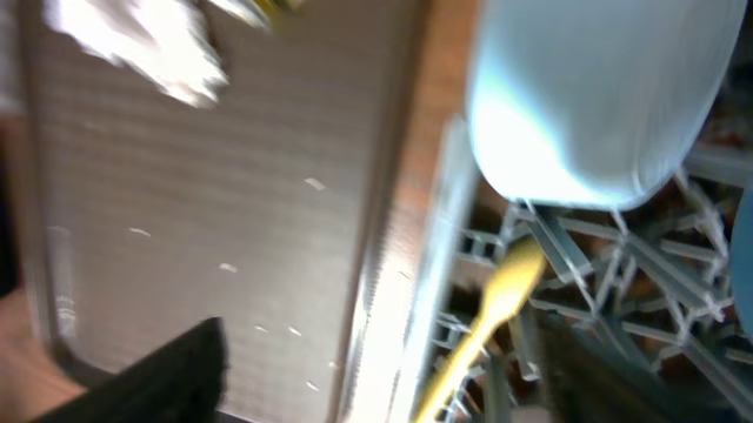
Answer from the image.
How far does the arm still need to advance before the fingertips are even with the yellow spoon at (511, 283)?
11.1 cm
Is the yellow spoon at (511, 283) to your left, gripper-wise? (Y/N)
N
